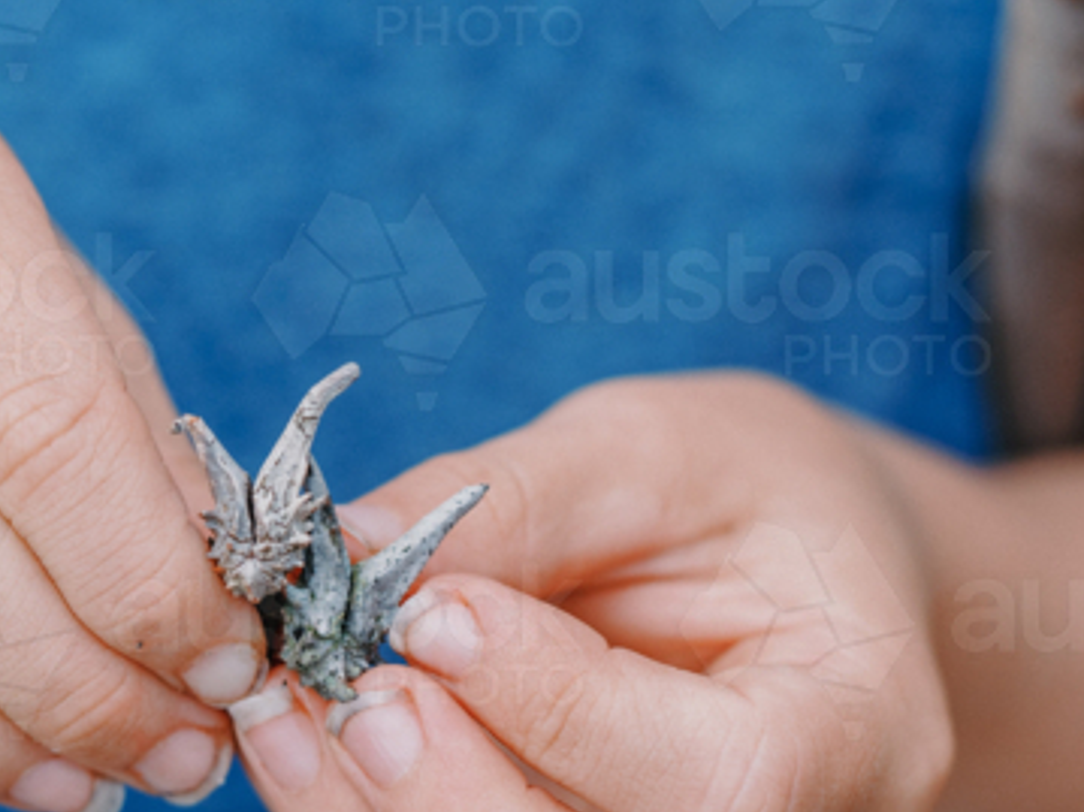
Q1. How far are the wooden stick at (1073, 40) and the dried seed pod at (309, 550) from each other in millimetres? Roughly is fine.
A1. Approximately 141 millimetres

Q2. Which is closer to the camera if you compare the spot at pixel (928, 104) and the dried seed pod?
A2. The dried seed pod

Q3. Is the wooden stick out past 200 millimetres from the camera?
A3. Yes

Q4. The spot at pixel (52, 131) vs the spot at pixel (635, 529), which is nearer the lens?
A4. The spot at pixel (635, 529)

